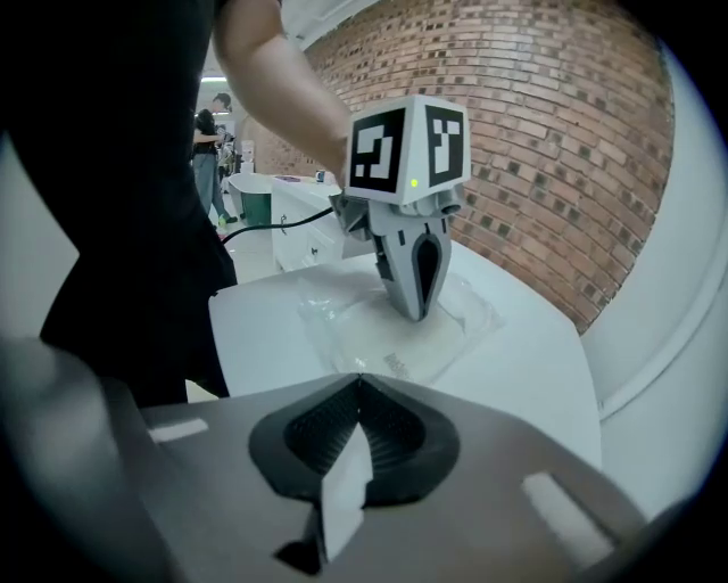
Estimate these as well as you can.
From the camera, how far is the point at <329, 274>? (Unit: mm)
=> 274
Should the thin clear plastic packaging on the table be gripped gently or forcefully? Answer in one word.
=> Gently
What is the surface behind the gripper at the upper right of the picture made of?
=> It is a wall made of reddish-brown bricks.
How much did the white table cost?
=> Can't tell from the photo.
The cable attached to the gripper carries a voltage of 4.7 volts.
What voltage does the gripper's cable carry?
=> 4.7 volts
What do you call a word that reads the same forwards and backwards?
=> A word that reads the same in both directions is called a palindrome.
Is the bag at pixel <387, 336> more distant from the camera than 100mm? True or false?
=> True
